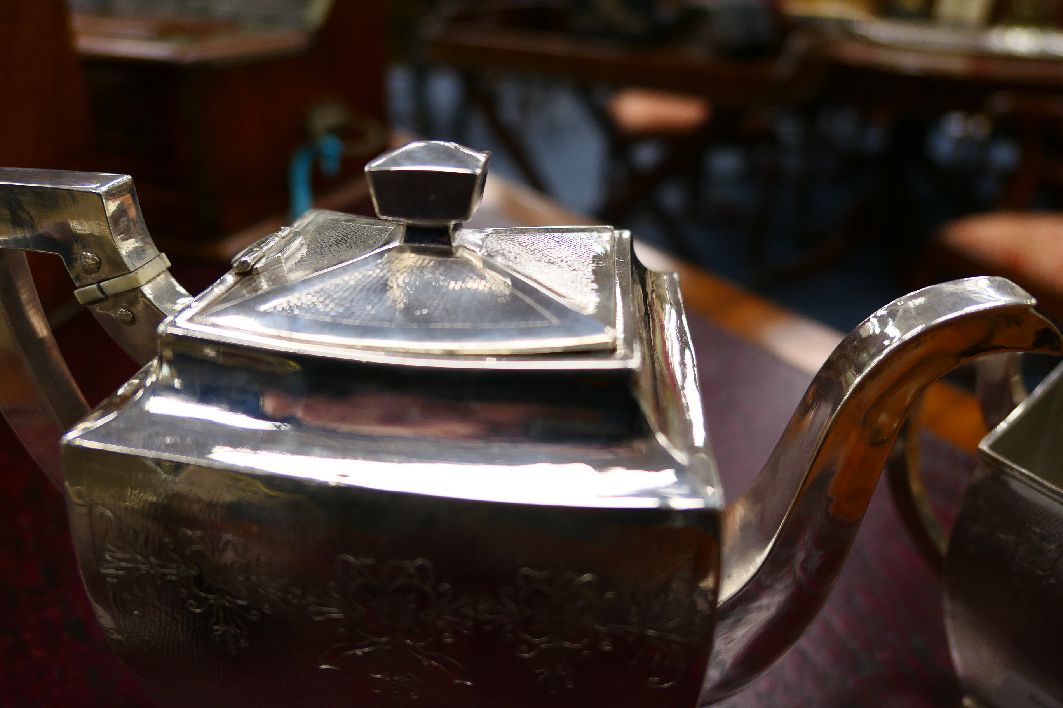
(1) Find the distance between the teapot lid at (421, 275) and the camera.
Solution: About 20.2 cm.
